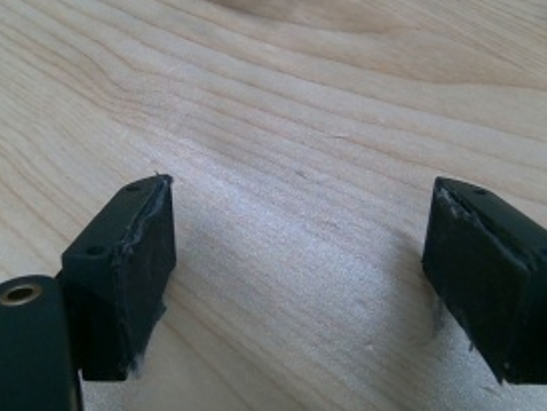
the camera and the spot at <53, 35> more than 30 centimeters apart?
no
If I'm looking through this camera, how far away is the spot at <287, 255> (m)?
0.108
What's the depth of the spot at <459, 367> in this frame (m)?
0.097
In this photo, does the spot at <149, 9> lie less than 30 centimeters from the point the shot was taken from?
yes
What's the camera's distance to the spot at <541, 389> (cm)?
9.3
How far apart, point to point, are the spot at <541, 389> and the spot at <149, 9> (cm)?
15.6
